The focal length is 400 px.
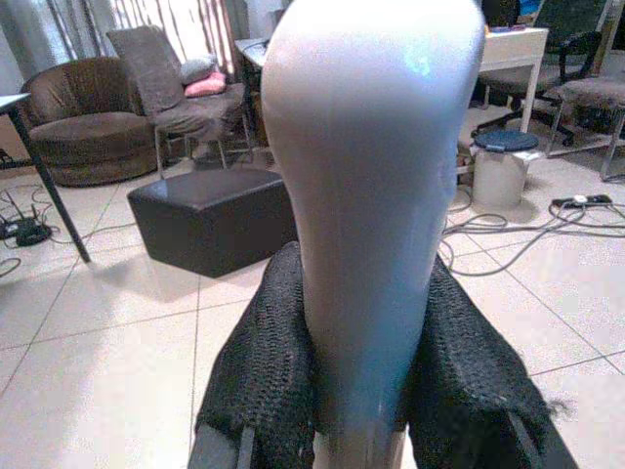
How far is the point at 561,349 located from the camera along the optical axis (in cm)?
101.6

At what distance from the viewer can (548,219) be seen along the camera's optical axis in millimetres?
1536

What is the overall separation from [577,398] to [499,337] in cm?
107.3

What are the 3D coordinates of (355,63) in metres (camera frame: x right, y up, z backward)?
(0.006, 0.025, -0.057)

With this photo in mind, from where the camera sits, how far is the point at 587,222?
149.5 centimetres

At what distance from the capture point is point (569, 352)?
1.009 metres

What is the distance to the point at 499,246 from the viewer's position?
1.406m

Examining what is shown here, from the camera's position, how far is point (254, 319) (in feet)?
0.217

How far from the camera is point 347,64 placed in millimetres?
57

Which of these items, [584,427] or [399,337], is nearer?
[399,337]

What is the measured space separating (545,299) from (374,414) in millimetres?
1298

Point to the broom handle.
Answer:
(371, 194)

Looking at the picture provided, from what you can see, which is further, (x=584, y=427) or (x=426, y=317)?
(x=584, y=427)

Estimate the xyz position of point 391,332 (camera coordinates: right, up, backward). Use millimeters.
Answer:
(11, -14, -59)

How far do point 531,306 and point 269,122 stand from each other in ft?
4.183

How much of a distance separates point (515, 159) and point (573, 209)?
0.340 meters

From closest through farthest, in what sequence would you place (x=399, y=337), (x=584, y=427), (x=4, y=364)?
(x=399, y=337), (x=584, y=427), (x=4, y=364)

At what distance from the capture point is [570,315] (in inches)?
43.72
